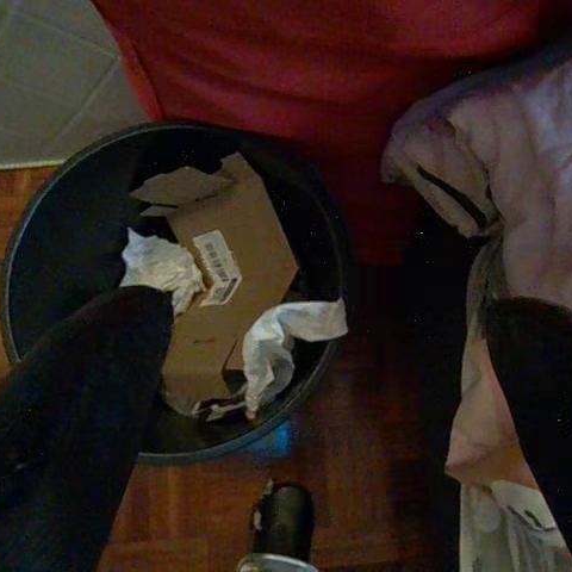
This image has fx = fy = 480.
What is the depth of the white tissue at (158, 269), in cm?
49.1
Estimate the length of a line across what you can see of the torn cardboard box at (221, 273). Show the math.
Physical size: about 17.5 cm
Edge pixels: (205, 174), (237, 368)
Apparent size = sqrt((237 - 205)^2 + (368 - 174)^2) = 197 px
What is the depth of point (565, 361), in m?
0.08
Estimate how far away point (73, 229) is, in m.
0.42
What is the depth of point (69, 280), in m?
0.44
